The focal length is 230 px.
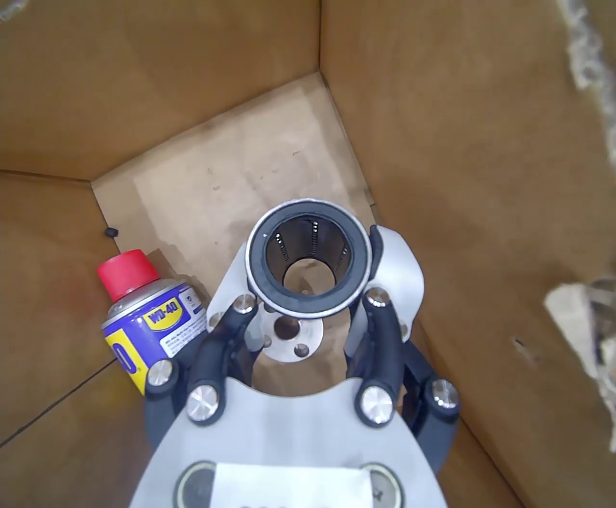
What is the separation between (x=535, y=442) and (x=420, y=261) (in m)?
0.091

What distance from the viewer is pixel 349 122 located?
6.24 inches

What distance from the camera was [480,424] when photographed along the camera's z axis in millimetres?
131

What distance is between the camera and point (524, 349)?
2.76 inches

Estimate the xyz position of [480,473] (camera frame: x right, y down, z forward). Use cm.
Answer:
(11.5, 14.5, 13.0)

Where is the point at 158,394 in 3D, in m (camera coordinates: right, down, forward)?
(-0.043, 0.044, 0.067)

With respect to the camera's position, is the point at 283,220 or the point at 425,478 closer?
the point at 425,478

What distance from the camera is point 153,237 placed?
196 millimetres

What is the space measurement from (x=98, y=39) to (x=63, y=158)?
10.4 centimetres

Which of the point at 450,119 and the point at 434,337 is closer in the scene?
the point at 450,119

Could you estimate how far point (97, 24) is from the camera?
0.077 meters

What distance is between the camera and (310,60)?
15.2cm

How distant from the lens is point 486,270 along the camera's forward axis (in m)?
0.077

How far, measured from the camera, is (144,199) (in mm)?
192

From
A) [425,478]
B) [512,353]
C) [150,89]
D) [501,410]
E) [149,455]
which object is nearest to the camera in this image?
[425,478]

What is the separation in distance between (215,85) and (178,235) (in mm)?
119

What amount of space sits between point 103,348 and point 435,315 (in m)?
0.229
